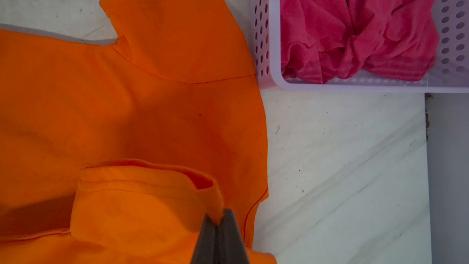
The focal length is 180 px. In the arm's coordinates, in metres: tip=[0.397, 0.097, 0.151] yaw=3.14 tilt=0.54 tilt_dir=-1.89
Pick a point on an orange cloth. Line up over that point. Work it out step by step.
Orange cloth: at (117, 139)
Spot straight below the gripper: (198, 166)
Offset right in the picture ≈ -0.092 m
Offset up in the picture ≈ 0.032 m
Picture right, in the arm's axes = (cos(yaw), sin(yaw)) = (cos(3.14), sin(3.14)) = (-1.000, 0.002)
Picture up, in the arm's axes = (-sin(yaw), cos(yaw)) = (-0.002, -1.000)
Move = offset right × picture right + offset up × picture up = -0.092 × (-1.000, 0.002) + 0.032 × (-0.002, -1.000) = (0.092, -0.032) m
Goal = tip + move = (0.397, 0.097) + (0.092, -0.032) = (0.489, 0.065) m
Length of the move = √(0.092² + (-0.032)²) = 0.097 m
Lined up before the move (within 0.02 m)? 0.097 ≥ 0.02, so no
